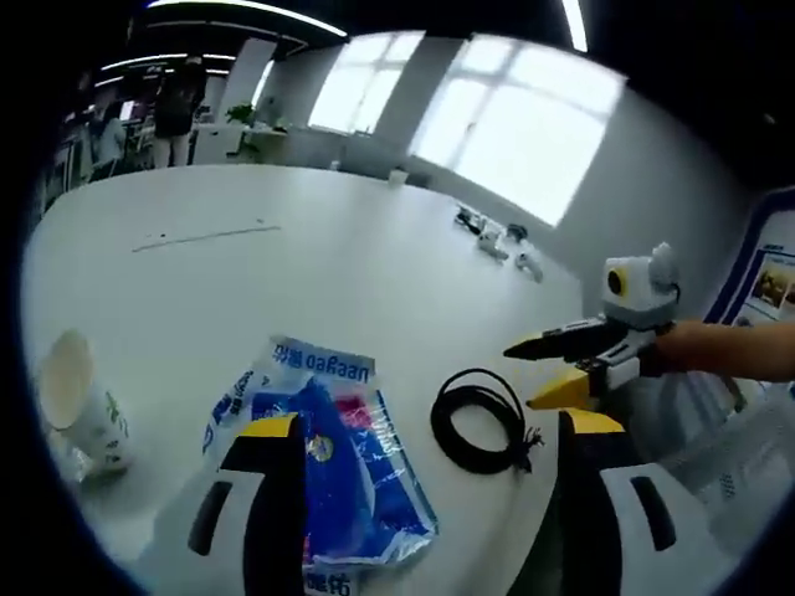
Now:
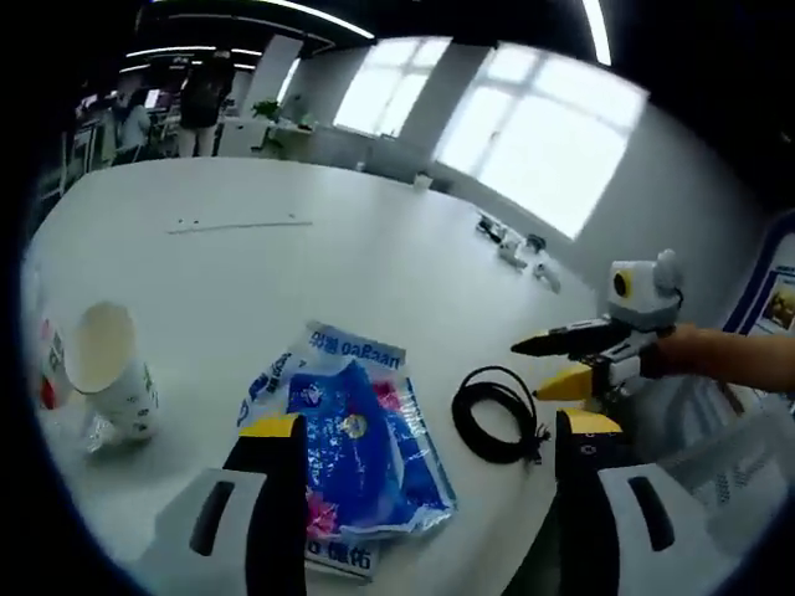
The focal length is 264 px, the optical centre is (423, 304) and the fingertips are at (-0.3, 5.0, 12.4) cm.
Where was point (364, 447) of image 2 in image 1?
[332, 471]
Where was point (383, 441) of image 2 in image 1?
[351, 464]
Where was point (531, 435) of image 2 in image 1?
[519, 440]
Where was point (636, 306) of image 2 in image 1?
[633, 304]
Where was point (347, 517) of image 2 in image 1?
[320, 546]
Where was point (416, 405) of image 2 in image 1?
[389, 420]
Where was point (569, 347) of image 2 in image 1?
[564, 349]
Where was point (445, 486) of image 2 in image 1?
[424, 506]
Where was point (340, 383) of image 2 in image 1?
[304, 401]
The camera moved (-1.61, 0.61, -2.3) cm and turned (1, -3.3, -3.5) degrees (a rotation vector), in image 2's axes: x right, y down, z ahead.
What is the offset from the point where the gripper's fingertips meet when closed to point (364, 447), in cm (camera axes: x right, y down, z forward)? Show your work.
In image 1: (332, 471)
Lens distortion: too large to triangulate
Depth ≈ 16.4 cm
Right of the camera ≈ -4.2 cm
Down from the camera ≈ 10.1 cm
Offset = (right, down, depth) - fingertips = (-4.2, 10.1, 16.4) - (-0.3, 5.0, 12.4) = (-3.9, 5.1, 4.0) cm
Would closing now pinch that exact spot? no
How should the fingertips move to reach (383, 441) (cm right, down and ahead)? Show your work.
In image 1: (351, 464)
Lens distortion: too large to triangulate
Depth ≈ 16.5 cm
Right of the camera ≈ -2.8 cm
Down from the camera ≈ 9.5 cm
Offset = (right, down, depth) - fingertips = (-2.8, 9.5, 16.5) - (-0.3, 5.0, 12.4) = (-2.5, 4.5, 4.1) cm
Would closing now pinch that exact spot? no
